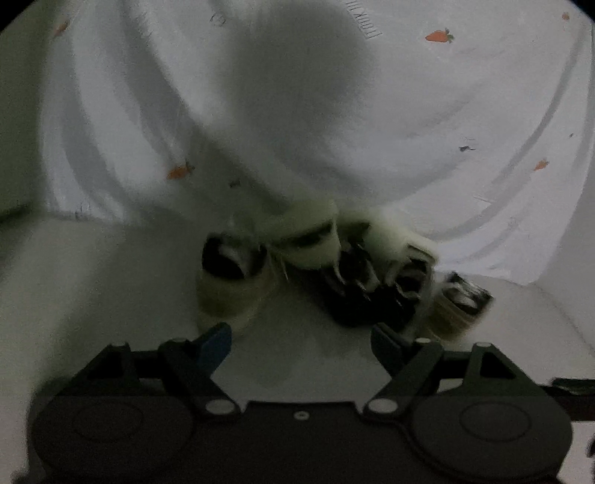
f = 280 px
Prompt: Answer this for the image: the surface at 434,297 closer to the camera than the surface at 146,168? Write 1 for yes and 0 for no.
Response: 1

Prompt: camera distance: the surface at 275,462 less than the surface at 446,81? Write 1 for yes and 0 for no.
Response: 1

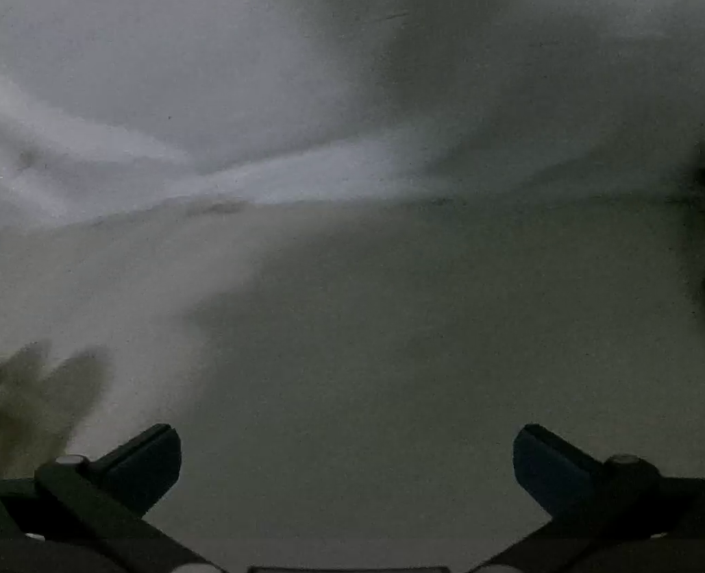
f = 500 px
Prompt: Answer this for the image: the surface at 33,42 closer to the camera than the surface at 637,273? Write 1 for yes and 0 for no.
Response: 0

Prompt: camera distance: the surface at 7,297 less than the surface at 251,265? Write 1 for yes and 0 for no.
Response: 0

